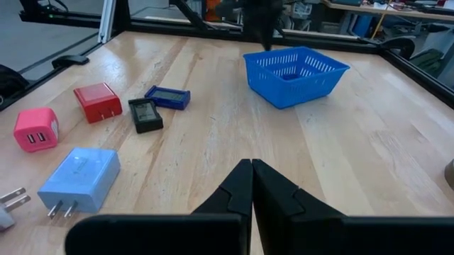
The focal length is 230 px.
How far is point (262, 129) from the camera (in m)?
0.32
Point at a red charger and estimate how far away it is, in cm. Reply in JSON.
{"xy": [98, 99], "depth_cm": 30.3}
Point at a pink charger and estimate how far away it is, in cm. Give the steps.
Pixel: (37, 122)
Edges: (32, 109), (39, 150)
Span in the image = √((39 − 32)² + (150 − 109)²) = 42 px
Actual span ≈ 4.7 cm
Distance from the camera = focal length × actual span / span in the image = 230 × 4.7 / 42 = 25.7 cm
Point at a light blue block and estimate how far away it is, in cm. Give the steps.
Pixel: (79, 183)
Edges: (58, 167), (107, 192)
Span in the image = √((107 − 58)² + (192 − 167)²) = 55 px
Actual span ≈ 4.7 cm
Distance from the camera = focal length × actual span / span in the image = 230 × 4.7 / 55 = 19.7 cm
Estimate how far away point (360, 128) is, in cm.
34.4
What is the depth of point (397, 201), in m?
0.24
